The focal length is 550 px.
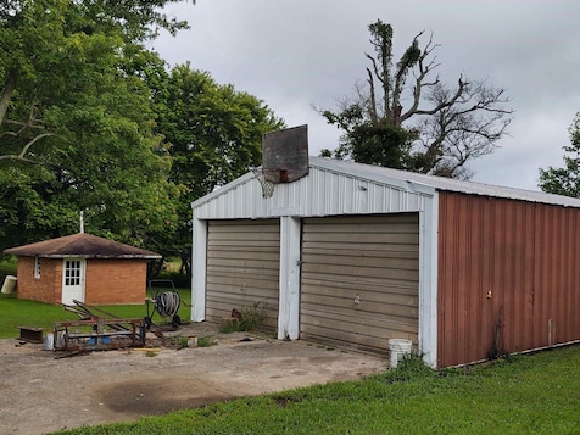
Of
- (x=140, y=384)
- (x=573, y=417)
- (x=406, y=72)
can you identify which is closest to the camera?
(x=573, y=417)

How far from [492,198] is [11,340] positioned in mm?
8398

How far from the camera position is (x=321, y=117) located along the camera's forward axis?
30.2 metres

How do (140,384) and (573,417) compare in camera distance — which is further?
(140,384)

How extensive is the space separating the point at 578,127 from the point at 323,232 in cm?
2439

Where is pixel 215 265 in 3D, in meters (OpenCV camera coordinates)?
(-1.63, 1.04, 12.17)

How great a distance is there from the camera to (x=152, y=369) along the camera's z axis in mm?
7396

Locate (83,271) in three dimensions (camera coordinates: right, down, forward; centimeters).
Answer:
(-765, 201, 2100)

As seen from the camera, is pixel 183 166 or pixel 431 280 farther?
pixel 183 166

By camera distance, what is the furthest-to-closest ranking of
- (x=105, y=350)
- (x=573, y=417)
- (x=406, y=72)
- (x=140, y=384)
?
(x=406, y=72), (x=105, y=350), (x=140, y=384), (x=573, y=417)

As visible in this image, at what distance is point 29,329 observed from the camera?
9.46 meters

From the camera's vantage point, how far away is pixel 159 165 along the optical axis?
16988mm

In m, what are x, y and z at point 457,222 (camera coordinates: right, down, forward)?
(2.38, 0.07, 7.75)

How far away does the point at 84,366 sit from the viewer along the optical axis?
7.58m

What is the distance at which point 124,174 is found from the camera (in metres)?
16.0

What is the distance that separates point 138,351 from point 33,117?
321 inches

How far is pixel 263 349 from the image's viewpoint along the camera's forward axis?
896 cm

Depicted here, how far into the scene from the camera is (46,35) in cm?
1203

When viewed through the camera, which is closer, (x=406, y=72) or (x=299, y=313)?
(x=299, y=313)

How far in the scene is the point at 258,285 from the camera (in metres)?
10.9

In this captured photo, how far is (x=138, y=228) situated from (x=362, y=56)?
1481cm

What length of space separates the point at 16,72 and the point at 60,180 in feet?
51.6

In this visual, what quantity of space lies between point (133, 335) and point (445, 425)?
19.3ft
